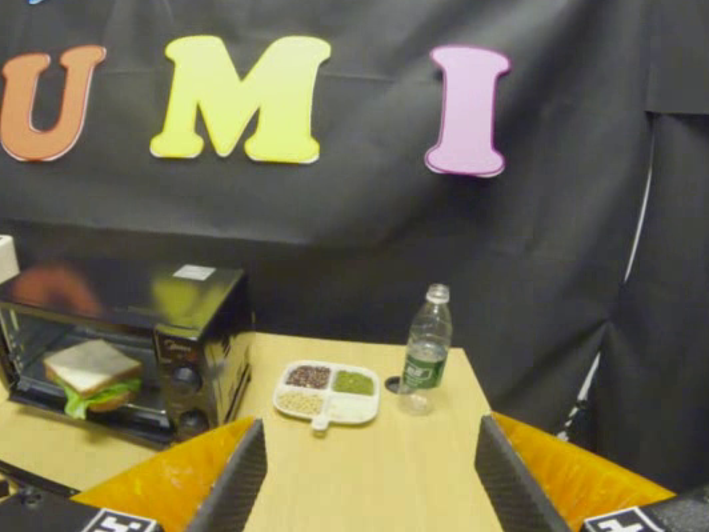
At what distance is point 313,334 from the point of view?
2.716 feet

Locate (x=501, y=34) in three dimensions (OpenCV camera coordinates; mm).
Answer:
(269, -485, 652)

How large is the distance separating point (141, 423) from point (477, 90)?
79.3 cm

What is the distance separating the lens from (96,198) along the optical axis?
2.386ft

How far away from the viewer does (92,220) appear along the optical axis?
2.418 ft

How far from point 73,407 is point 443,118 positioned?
29.96 inches

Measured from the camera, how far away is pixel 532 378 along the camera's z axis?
867mm

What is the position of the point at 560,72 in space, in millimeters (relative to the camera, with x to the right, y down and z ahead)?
(390, -416, 672)

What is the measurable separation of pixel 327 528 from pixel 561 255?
2.229 ft

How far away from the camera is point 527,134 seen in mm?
713

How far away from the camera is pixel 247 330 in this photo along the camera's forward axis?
0.623 m

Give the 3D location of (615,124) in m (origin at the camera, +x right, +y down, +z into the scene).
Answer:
(0.511, -0.314, 0.690)

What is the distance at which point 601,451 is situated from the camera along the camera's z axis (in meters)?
0.757

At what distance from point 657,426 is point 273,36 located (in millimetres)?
1100

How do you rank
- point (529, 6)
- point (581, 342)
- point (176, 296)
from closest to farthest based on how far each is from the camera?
1. point (176, 296)
2. point (529, 6)
3. point (581, 342)

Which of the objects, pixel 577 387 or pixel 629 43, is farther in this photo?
pixel 577 387

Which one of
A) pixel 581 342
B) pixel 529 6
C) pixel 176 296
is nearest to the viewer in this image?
pixel 176 296

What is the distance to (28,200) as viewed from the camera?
2.332 ft

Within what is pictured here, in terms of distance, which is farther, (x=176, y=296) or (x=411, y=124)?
(x=411, y=124)

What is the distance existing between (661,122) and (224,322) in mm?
877

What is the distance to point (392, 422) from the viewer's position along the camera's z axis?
0.580 metres

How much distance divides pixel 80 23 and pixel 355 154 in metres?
0.688

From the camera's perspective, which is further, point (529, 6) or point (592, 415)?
point (592, 415)
